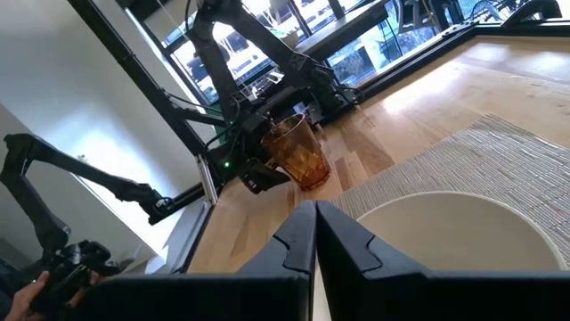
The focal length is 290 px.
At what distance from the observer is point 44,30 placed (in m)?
2.45

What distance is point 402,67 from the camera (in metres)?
0.71

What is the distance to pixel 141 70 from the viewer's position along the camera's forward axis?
0.68 m

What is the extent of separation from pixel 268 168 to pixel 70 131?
261.1cm

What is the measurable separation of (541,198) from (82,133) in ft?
9.94

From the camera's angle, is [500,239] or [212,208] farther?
[212,208]

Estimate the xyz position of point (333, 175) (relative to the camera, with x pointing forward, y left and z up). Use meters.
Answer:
(0.500, -0.073, -0.025)

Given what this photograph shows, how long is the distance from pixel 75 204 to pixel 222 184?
227.7 cm

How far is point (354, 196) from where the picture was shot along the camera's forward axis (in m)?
0.41

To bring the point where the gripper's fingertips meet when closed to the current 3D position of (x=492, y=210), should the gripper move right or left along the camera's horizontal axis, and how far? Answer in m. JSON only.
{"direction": "right", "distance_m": 0.113}

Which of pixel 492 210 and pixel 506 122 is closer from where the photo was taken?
pixel 492 210

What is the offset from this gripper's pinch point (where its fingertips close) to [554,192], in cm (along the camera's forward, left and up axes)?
(13.3, -21.2, -0.8)

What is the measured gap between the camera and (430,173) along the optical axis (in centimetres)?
35.7

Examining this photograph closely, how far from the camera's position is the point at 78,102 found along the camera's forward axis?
2.53 metres

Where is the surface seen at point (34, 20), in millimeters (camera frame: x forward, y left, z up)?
(2417, 2165, 1182)

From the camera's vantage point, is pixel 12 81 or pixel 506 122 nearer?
pixel 506 122

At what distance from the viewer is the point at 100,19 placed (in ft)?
2.07

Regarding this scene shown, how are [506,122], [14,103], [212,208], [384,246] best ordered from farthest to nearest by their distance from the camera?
[14,103] → [212,208] → [506,122] → [384,246]

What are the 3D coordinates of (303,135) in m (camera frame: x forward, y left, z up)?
(0.496, -0.021, 0.044)

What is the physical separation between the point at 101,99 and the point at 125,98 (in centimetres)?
22.1

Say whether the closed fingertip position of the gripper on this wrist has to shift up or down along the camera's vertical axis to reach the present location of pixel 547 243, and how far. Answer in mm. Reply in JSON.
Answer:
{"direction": "down", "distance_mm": 22}

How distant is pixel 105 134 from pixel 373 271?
3138 millimetres

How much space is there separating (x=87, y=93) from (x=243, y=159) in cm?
277.7

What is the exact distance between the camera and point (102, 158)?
8.437 ft

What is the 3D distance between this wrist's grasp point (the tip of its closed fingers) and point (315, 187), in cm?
39.5

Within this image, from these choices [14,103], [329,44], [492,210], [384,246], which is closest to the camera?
[384,246]

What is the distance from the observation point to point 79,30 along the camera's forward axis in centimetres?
268.3
